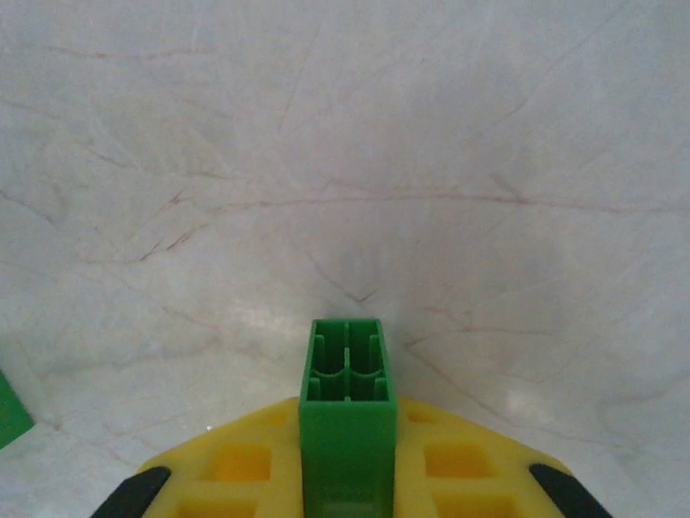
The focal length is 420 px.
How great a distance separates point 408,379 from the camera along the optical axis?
0.322 ft

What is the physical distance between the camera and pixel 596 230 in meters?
0.080

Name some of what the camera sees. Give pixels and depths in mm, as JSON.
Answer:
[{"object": "green lego", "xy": [347, 393], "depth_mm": 77}]

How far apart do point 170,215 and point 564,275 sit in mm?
88

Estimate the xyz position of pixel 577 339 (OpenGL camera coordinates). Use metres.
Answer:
(0.049, -0.016, -0.087)

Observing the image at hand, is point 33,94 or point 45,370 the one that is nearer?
point 33,94

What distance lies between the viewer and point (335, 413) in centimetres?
6.7

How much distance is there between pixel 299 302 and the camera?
0.100 meters

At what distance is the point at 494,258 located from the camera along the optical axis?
3.39 inches

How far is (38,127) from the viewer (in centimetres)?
10.4

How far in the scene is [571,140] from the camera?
3.03 inches

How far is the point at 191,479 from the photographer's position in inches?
2.37

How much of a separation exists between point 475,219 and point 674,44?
42 millimetres

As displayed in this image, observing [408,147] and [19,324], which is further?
[19,324]

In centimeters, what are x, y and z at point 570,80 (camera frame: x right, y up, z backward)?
(4.1, 3.2, -7.5)

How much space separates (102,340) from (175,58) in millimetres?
77

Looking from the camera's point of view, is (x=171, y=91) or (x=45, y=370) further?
(x=45, y=370)
